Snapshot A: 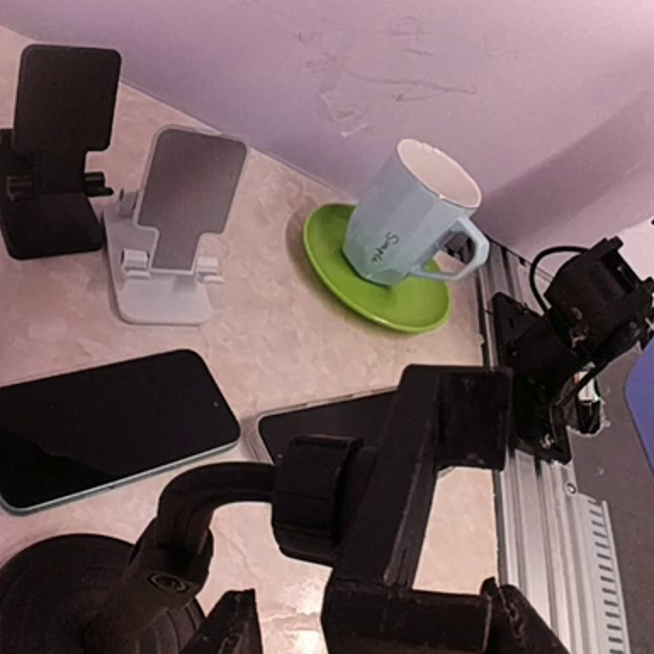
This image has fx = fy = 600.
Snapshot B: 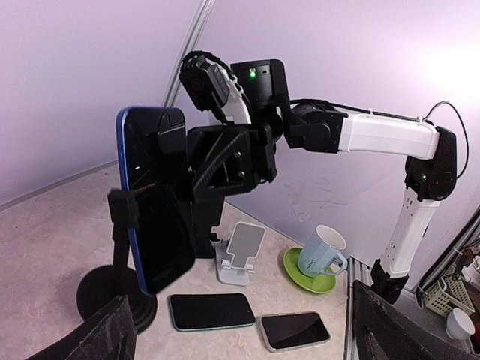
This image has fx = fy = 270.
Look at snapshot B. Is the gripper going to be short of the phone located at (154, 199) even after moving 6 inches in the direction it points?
no

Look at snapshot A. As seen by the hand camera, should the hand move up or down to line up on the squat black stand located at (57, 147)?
up

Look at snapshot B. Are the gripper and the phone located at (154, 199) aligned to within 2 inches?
no

